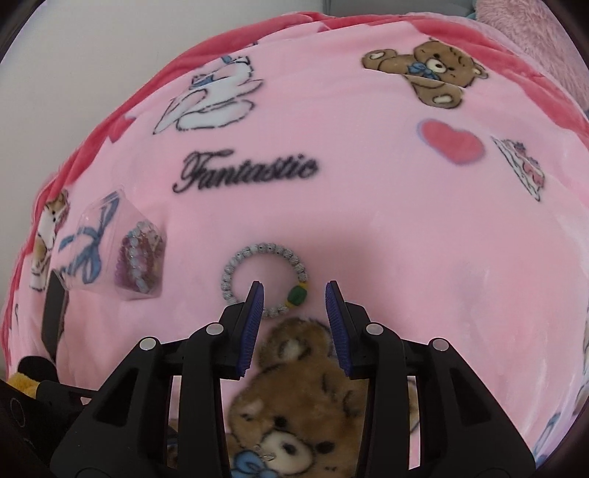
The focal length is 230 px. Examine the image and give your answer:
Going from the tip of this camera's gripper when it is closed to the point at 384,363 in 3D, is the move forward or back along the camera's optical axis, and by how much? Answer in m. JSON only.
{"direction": "back", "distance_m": 0.071}

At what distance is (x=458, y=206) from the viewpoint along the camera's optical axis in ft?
0.50

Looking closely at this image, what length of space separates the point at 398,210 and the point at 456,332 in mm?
106

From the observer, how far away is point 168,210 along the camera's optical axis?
0.732 feet

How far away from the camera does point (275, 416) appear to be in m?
0.12

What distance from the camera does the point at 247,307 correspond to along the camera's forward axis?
9.4 cm

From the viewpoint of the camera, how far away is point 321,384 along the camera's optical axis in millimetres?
129

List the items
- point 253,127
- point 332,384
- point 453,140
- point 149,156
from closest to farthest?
point 332,384, point 453,140, point 253,127, point 149,156

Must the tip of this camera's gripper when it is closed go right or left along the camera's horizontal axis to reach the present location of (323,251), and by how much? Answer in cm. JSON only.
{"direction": "right", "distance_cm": 2.2}

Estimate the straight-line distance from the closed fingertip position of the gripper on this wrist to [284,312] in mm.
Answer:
35

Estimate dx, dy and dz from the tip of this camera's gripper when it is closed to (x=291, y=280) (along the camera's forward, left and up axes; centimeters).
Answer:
(3.7, 0.2, 0.1)

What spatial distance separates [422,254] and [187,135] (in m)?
0.29

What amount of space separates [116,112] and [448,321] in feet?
2.41

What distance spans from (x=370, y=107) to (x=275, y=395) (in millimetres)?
293

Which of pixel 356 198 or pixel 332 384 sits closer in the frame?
pixel 332 384

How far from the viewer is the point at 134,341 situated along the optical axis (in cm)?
16.3

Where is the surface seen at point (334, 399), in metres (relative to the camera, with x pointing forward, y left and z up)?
(0.121, -0.028, -0.113)

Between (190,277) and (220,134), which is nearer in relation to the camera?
(190,277)

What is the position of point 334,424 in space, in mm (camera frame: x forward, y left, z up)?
(111, -29, -131)

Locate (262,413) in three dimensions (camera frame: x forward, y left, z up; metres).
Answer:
(0.124, 0.022, -0.131)

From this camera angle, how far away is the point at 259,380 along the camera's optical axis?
138 mm

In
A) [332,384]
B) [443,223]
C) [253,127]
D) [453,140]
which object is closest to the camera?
[332,384]

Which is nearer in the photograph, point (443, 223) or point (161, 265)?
point (443, 223)

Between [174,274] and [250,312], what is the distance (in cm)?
13.3

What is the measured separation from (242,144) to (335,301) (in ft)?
0.64

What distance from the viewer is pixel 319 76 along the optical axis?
0.886 feet

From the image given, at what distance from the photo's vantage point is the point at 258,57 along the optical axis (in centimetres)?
32.9
